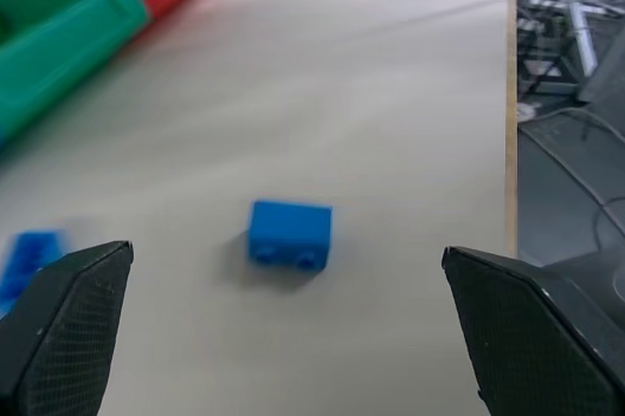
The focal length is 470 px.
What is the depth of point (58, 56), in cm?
22.5
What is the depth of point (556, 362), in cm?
6.6
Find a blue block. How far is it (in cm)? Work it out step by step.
Pixel: (289, 234)
Opposite edges: (247, 231), (330, 239)
Span in pixels = √((330 − 247)² + (239 − 231)²) = 83 px
Actual span ≈ 3.1 cm
Distance = focal length × actual span ÷ span in pixels = 470 × 3.1 ÷ 83 = 17.6 cm
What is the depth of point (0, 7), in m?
0.292
